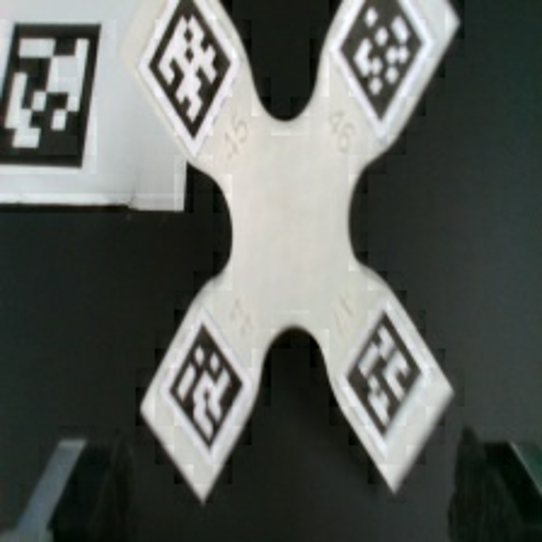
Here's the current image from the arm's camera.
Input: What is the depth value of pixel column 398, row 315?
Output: 13.4 cm
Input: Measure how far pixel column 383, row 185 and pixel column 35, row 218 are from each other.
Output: 16.2 cm
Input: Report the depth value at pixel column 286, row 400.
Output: 15.9 cm
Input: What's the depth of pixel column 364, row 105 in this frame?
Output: 12.6 cm
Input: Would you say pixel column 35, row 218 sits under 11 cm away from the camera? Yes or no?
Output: no
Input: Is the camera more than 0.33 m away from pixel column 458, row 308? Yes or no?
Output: no
